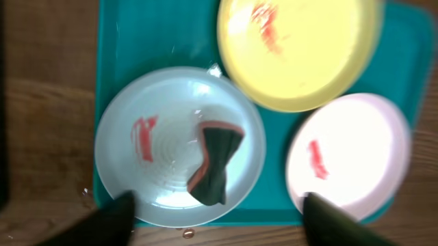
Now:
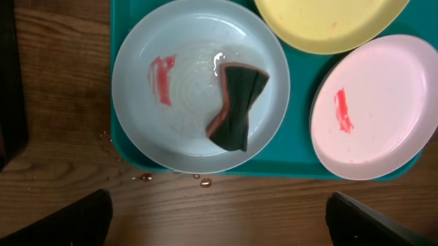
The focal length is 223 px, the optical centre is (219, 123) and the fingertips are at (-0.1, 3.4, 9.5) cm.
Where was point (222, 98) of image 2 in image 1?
[202, 153]
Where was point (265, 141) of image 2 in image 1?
[244, 192]
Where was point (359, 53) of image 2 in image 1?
[327, 109]
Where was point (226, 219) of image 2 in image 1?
out of view
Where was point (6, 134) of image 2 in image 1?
out of view
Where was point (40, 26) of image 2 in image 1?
[28, 94]
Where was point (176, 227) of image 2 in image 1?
out of view
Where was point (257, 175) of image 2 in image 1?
[238, 226]
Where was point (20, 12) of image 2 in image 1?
[10, 82]
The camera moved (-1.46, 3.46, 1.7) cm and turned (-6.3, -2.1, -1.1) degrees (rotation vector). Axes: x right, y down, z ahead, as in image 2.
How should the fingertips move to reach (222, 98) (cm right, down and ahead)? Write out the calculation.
In image 1: (202, 153)
Lens distortion: small
With the camera's turn undone = (202, 153) rotated by (6.3, 2.1, 1.1) degrees = (210, 128)
Parallax in y = 128 - 98 = 30 px
Pixels from centre = 128 - 123 = 5 px
Depth = (focal length * move down - pixels from centre * move ahead) / parallax = (223 * 3.46 - 5 * 1.7) / 30 = (771.58 - 8.5) / 30 = 763.08 / 30 = 25.4 cm
Right of the camera = (x - centre x) * depth / focal length = (222 - 219) * 25.4 / 223 = 0.3 cm
Down from the camera = (y - centre y) * depth / focal length = (98 - 123) * 25.4 / 223 = -2.8 cm
From the fingertips = (right, down, depth) - fingertips = (0.3, -2.8, 25.4) - (-0.1, 3.4, 9.5) = (0.4, -6.2, 15.9) cm
Between the fingers? no
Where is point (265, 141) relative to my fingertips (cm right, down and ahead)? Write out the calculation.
In image 1: (244, 192)
Lens distortion: small
With the camera's turn undone = (244, 192) rotated by (6.3, 2.1, 1.1) degrees = (250, 167)
Parallax in y = 167 - 141 = 26 px
Pixels from centre = 167 - 123 = 44 px
Depth = (focal length * move down - pixels from centre * move ahead) / parallax = (223 * 3.46 - 44 * 1.7) / 26 = (771.58 - 74.8) / 26 = 696.78 / 26 = 26.8 cm
Right of the camera = (x - centre x) * depth / focal length = (265 - 219) * 26.8 / 223 = 5.5 cm
Down from the camera = (y - centre y) * depth / focal length = (141 - 123) * 26.8 / 223 = 2.2 cm
From the fingertips = (right, down, depth) - fingertips = (5.5, 2.2, 26.8) - (-0.1, 3.4, 9.5) = (5.6, -1.2, 17.3) cm
Between the fingers? no
